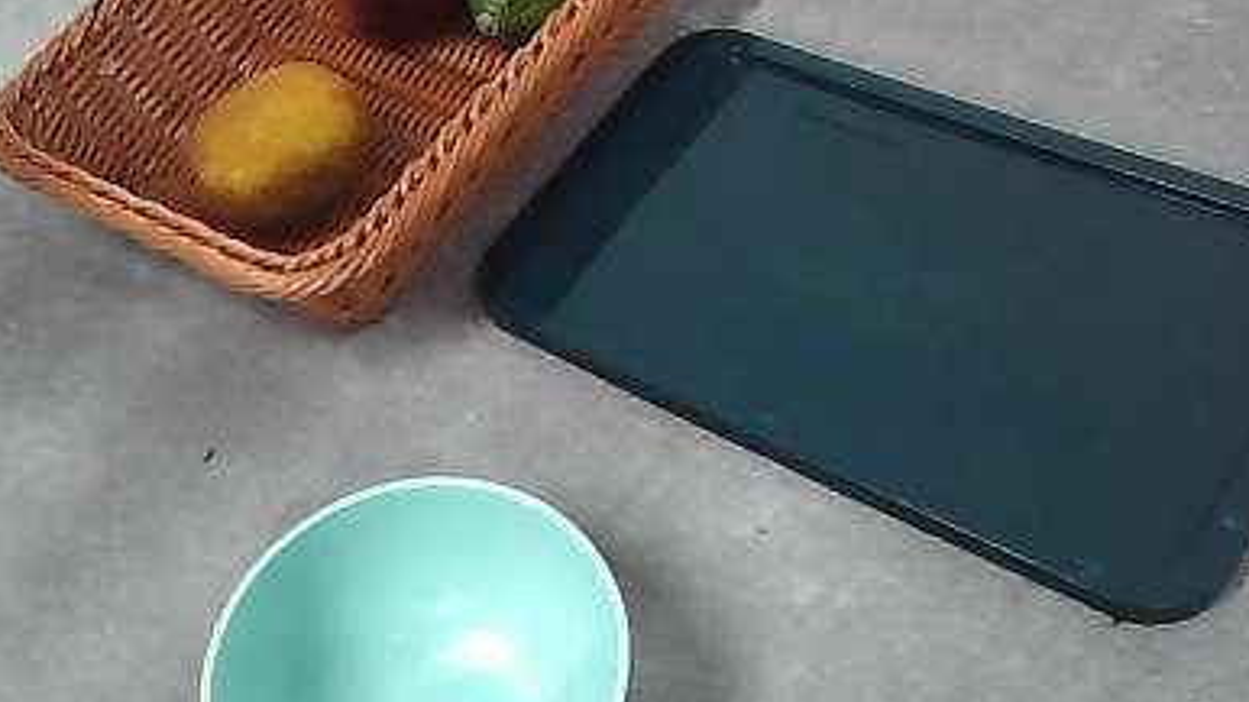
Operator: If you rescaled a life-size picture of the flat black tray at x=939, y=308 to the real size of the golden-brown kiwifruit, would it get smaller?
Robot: yes
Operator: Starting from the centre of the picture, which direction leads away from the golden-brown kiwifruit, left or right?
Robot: right
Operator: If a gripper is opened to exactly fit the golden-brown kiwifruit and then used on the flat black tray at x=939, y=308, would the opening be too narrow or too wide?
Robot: too narrow
